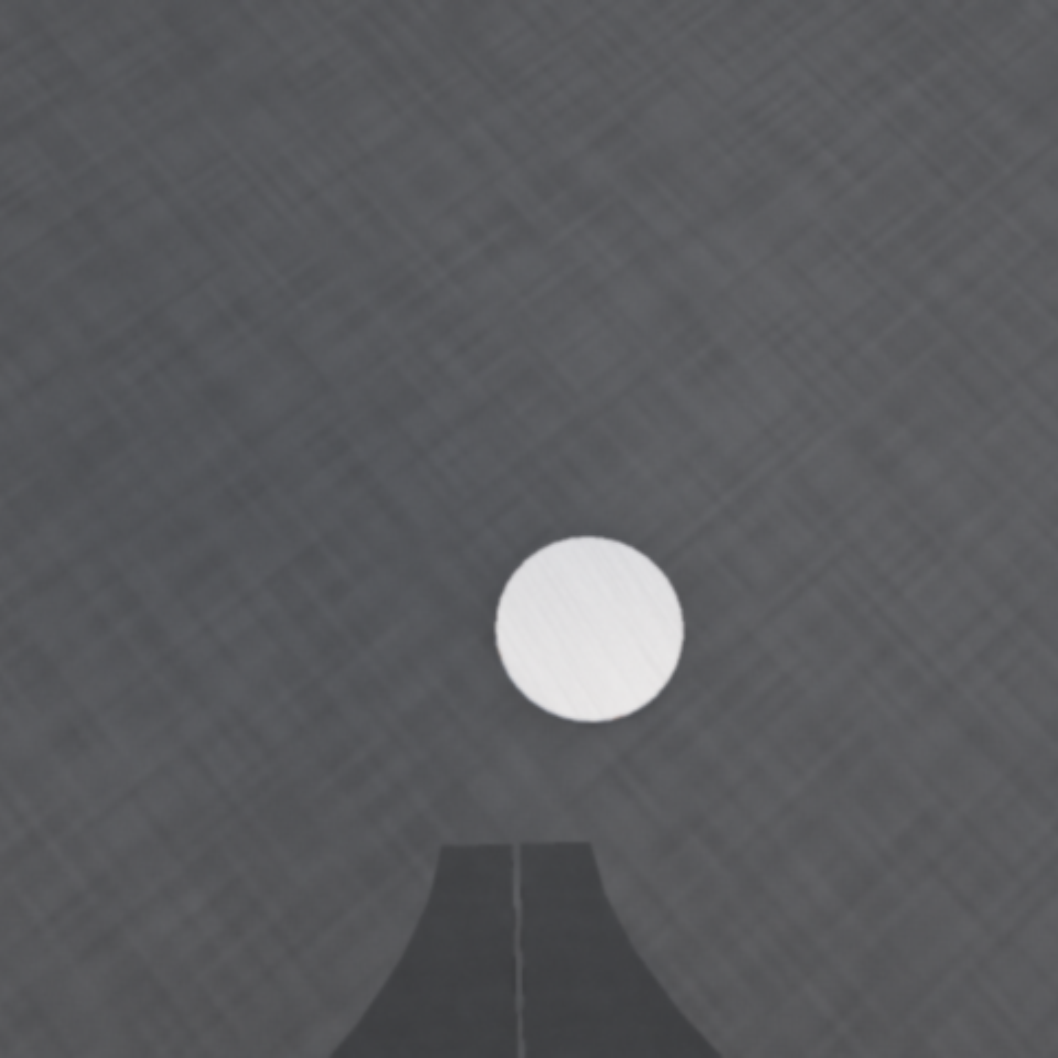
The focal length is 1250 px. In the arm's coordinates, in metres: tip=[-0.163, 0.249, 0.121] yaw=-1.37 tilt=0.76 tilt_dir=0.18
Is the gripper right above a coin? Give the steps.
Coin: at (589, 629)
Spot straight below the gripper: (510, 896)
Error right in the picture ≈ 0.011 m
Error up in the picture ≈ 0.033 m
Picture right, in the arm's axes = (cos(yaw), sin(yaw)) = (cos(-1.37), sin(-1.37)) = (0.199, -0.980)
Picture up, in the arm's axes = (-sin(yaw), cos(yaw)) = (0.980, 0.199)
Move = error right × picture right + error up × picture up = 0.011 × (0.199, -0.980) + 0.033 × (0.980, 0.199) = (0.035, -0.004) m
Goal = tip + move = (-0.163, 0.249) + (0.035, -0.004) = (-0.128, 0.245) m
Distance to move = √(0.035² + (-0.004)²) = 0.035 m
Lined up (within 0.02 m)? 0.035 ≥ 0.02, so no
